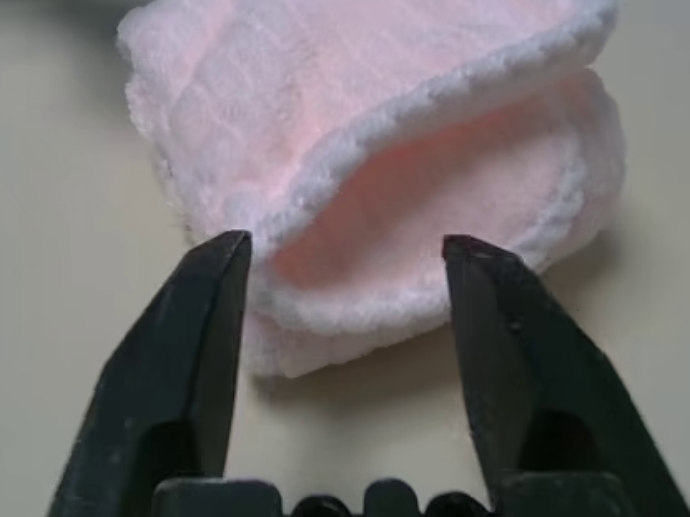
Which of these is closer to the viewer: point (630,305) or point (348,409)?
point (348,409)

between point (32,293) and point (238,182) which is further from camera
point (32,293)

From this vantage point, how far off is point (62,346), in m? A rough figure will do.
0.18

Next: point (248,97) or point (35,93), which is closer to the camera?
point (248,97)

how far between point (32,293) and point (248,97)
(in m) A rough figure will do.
0.09

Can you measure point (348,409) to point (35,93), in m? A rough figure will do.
0.20

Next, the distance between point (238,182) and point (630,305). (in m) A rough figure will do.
0.13

